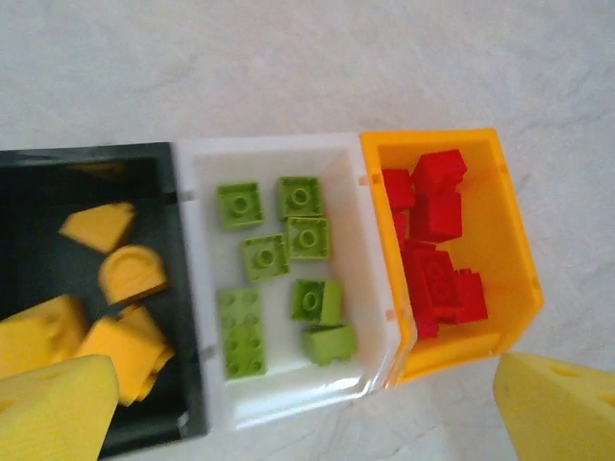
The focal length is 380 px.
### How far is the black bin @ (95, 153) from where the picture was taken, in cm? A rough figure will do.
21

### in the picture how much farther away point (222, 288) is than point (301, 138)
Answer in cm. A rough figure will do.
4

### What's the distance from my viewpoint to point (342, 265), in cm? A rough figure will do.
29

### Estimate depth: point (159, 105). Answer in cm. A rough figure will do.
30

